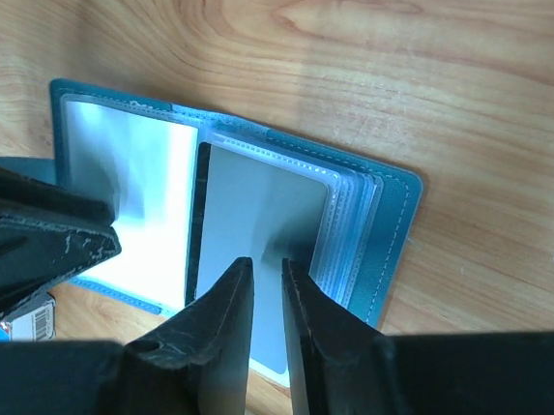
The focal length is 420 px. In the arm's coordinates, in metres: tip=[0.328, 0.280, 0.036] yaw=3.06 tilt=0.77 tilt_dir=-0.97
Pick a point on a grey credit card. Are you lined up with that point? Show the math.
Grey credit card: pixel (263, 207)
Going straight down, the gripper lands at: (271, 259)
Offset right in the image: about -0.003 m
Offset up in the image: about 0.020 m
Image right, in the arm's axes = (cos(yaw), sin(yaw)) = (cos(3.06), sin(3.06)) = (-0.997, 0.082)
Image up, in the arm's axes = (-sin(yaw), cos(yaw)) = (-0.082, -0.997)
Move = offset right * image right + offset up * image up = -0.003 * (-0.997, 0.082) + 0.020 * (-0.082, -0.997) = (0.001, -0.020) m
Goal = tip + move = (0.328, 0.280) + (0.001, -0.020) = (0.329, 0.260) m
Length of the move = sqrt(0.001^2 + (-0.020)^2) = 0.02002 m
Lined up (within 0.02 m)? 0.02002 >= 0.02, so no
